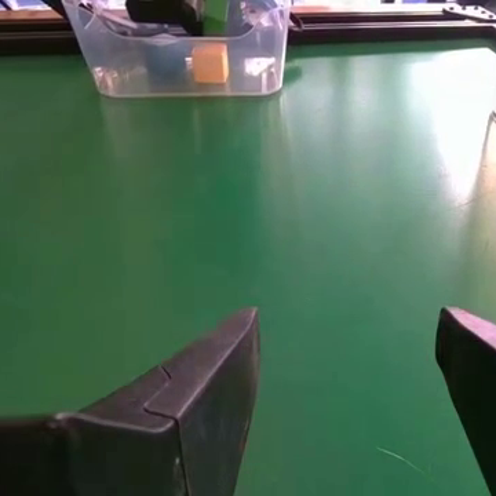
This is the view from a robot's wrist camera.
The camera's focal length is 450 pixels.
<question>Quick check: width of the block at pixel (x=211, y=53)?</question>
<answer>Around 1.3 inches</answer>
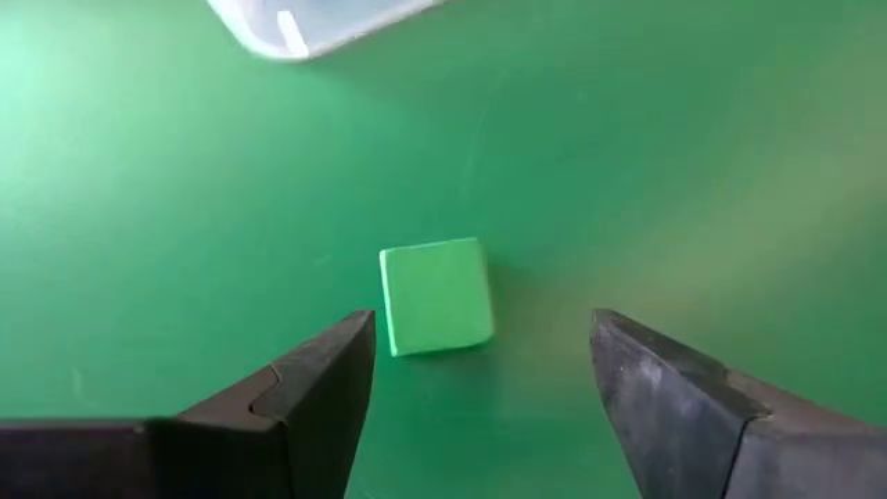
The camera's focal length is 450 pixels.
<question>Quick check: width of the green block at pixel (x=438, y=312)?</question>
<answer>Around 1.1 inches</answer>
